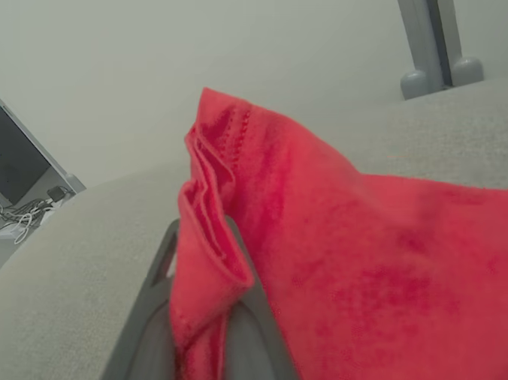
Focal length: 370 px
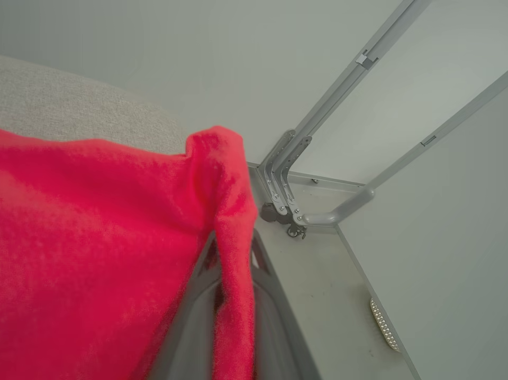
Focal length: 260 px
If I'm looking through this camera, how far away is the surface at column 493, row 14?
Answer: 72.6 centimetres
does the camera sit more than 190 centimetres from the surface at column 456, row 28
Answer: no
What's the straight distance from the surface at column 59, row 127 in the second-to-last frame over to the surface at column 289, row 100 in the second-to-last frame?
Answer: 63.5 centimetres
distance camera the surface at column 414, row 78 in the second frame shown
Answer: 87.2 centimetres
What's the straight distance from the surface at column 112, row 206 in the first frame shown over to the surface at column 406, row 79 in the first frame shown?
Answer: 49.4 centimetres
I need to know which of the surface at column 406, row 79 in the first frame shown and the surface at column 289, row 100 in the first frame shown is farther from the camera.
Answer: the surface at column 289, row 100 in the first frame shown
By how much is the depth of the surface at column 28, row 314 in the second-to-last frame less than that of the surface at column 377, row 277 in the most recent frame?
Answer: 38.4 centimetres
